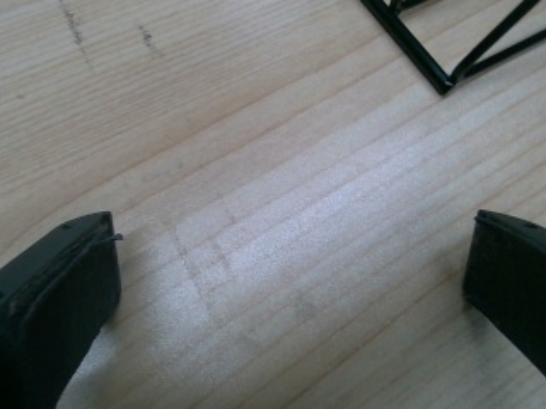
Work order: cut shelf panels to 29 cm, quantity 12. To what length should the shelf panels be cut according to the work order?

The shelf panels should be cut to 29 cm.

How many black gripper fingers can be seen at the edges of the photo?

Two gripper fingers can be seen.

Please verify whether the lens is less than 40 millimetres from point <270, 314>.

no

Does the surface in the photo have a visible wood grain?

Yes, it does.

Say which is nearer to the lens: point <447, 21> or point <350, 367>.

point <350, 367>

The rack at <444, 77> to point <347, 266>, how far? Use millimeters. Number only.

70

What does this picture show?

It shows a pale wooden surface seen between two dark gripper fingers, with part of a black wire-like frame at the top right.

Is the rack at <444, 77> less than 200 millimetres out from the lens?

yes

